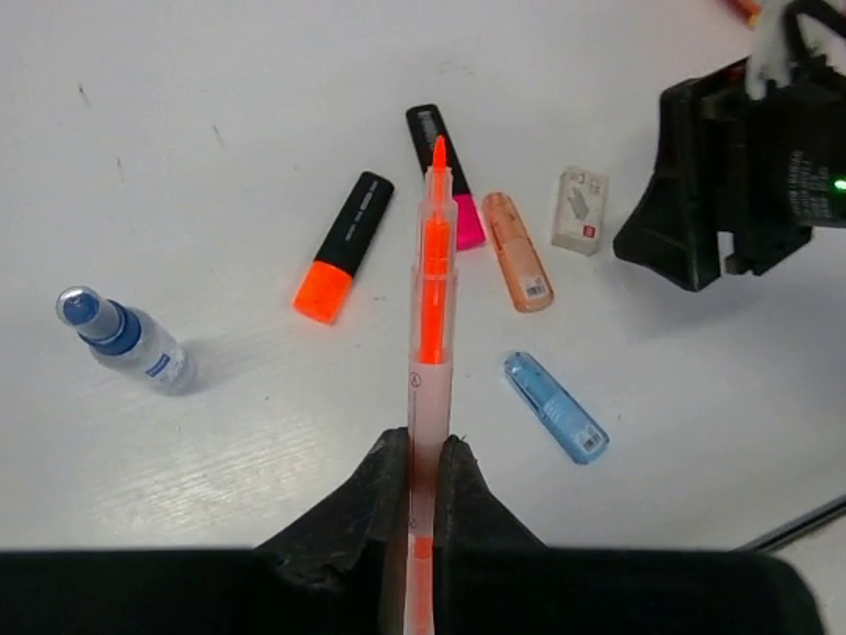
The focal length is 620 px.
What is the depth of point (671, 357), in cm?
42.4
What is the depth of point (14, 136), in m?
0.377
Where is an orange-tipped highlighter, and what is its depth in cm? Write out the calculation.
Pixel: (343, 246)
Edge pixels: (309, 318), (380, 177)
Apparent span = √((380 - 309)² + (318 - 177)²) = 158 px
Physical span ≈ 10.5 cm
Depth = focal length × physical span / apparent span = 620 × 10.5 / 158 = 41.2 cm
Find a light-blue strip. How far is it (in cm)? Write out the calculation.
Pixel: (555, 407)
Edge pixels: (509, 355), (598, 456)
Apparent span = √((598 - 509)² + (456 - 355)²) = 135 px
Physical span ≈ 8.5 cm
Depth = focal length × physical span / apparent span = 620 × 8.5 / 135 = 39.0 cm
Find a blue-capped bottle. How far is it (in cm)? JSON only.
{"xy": [121, 337], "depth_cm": 26.8}
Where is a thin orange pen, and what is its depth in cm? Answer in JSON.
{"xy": [429, 329], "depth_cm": 12.7}
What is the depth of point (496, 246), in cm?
41.3
